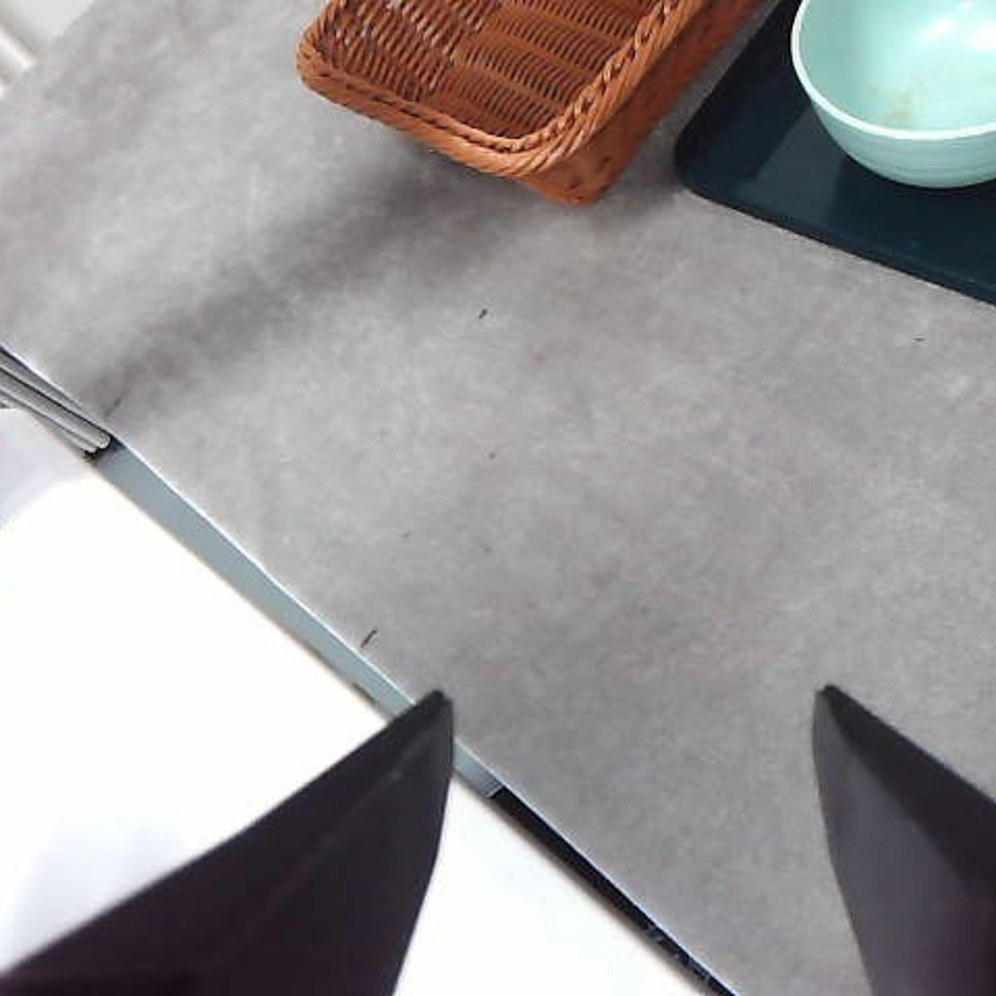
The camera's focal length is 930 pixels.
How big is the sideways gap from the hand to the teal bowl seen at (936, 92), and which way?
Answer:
My estimate is 0.131 m to the right.
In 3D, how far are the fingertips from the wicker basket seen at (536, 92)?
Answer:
About 0.427 m.
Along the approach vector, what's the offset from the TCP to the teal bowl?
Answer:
0.330 m.
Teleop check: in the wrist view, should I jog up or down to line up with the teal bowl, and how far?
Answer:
Target offset 0.087 m up.
